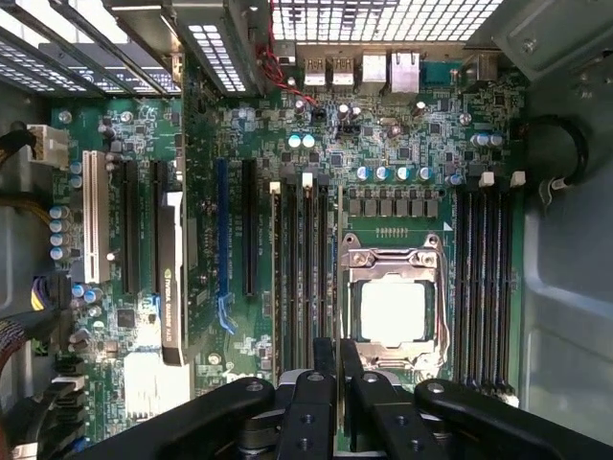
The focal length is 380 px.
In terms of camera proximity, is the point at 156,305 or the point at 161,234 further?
the point at 156,305

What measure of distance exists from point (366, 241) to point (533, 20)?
14.8 centimetres

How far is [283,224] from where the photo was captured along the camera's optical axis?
0.25 m

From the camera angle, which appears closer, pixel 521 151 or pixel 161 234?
pixel 161 234

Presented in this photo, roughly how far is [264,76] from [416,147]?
11.0 centimetres

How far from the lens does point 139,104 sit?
9.99 inches

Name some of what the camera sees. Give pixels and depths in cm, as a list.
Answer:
- CPU socket (393, 310): 25.2 cm

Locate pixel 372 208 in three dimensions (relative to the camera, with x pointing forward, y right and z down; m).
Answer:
(0.250, 0.044, -0.017)

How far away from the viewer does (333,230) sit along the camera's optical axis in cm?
25.6

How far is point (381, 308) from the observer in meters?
0.25

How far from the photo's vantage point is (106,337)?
0.26 m

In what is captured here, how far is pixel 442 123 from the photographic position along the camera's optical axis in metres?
0.25

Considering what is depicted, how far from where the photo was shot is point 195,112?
199 mm

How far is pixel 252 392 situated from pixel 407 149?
0.20 metres

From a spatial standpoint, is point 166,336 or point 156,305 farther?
point 156,305

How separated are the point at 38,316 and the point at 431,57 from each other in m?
0.27

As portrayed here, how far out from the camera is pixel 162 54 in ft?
0.61

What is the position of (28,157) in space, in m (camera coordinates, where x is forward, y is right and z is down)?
(0.239, -0.178, -0.049)
